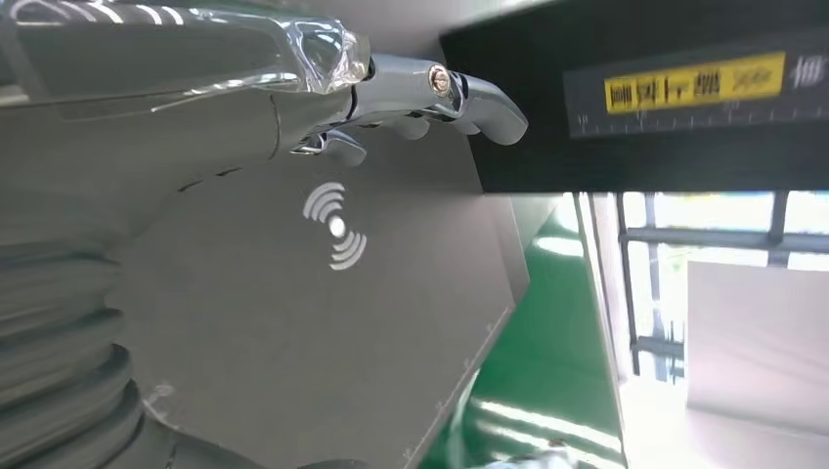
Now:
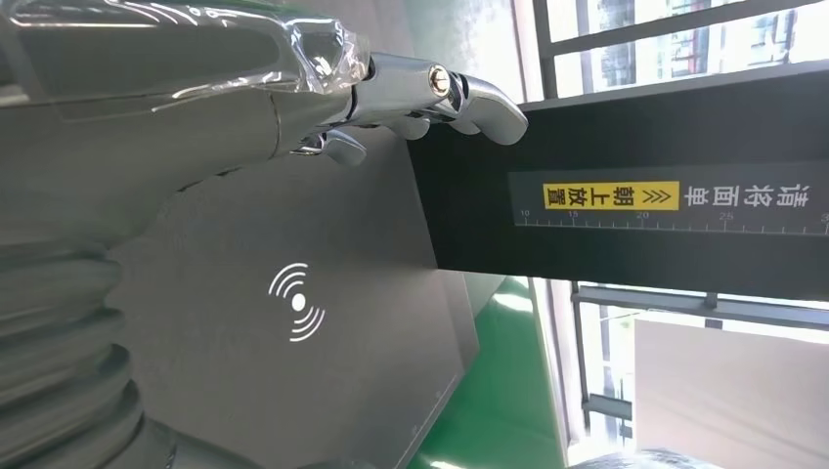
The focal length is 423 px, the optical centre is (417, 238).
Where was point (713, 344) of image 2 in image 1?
[777, 284]
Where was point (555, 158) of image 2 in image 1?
[621, 47]
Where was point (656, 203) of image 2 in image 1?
[751, 88]
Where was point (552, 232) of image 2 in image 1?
[616, 139]
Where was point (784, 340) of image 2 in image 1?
out of view
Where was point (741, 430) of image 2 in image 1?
[805, 368]
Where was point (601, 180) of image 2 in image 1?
[678, 67]
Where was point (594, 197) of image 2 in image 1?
[669, 91]
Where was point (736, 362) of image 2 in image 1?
[803, 298]
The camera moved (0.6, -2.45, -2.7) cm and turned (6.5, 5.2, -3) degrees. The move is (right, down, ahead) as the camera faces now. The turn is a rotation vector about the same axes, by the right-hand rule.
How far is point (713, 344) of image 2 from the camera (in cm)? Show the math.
Match in image 1: (777, 284)
Lens distortion: small
With the camera's turn undone = (777, 284) rotated by (-6.5, -5.2, 3) degrees = (718, 346)
Shift in x = 718 - 713 = 5 px, too small to triangulate
Depth ~ 233.1 cm
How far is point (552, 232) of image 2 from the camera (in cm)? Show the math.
Match in image 1: (616, 139)
Lens distortion: small
With the camera's turn undone = (616, 139) rotated by (-6.5, -5.2, 3) degrees = (571, 200)
Shift in y = 200 - 232 = -32 px
Pixels from centre = 200 - 238 = -38 px
Depth = (focal length * move down - pixels from centre * move ahead) / shift = (423 * (-2.45) - (-38) * (-2.7)) / (-32) = (-1036.35 - 102.6) / (-32) = -1138.95 / (-32) = 35.6 cm
